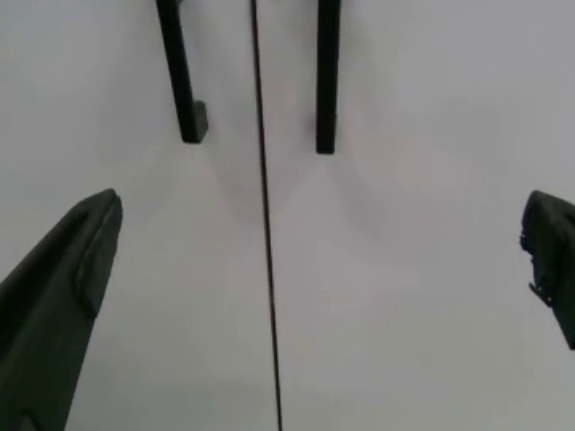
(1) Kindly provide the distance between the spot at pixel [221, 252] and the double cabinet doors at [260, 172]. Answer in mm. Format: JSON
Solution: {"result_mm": 79}
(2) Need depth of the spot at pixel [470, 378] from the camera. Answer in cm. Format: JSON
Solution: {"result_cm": 45.3}
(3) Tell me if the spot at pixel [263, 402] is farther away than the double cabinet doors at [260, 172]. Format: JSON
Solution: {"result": true}
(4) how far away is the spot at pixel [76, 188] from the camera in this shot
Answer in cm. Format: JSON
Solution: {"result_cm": 36.4}
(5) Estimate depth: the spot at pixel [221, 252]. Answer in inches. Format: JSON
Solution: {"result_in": 15.3}
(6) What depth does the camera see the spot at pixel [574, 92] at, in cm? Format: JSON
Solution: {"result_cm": 28.7}
